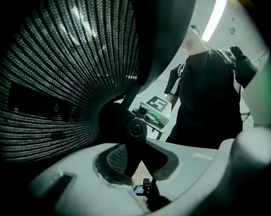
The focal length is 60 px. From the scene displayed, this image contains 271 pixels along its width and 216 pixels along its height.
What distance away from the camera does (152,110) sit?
0.545 ft

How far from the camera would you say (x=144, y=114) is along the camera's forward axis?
0.17 meters

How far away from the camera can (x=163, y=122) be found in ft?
0.52

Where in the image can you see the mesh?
(63, 84)
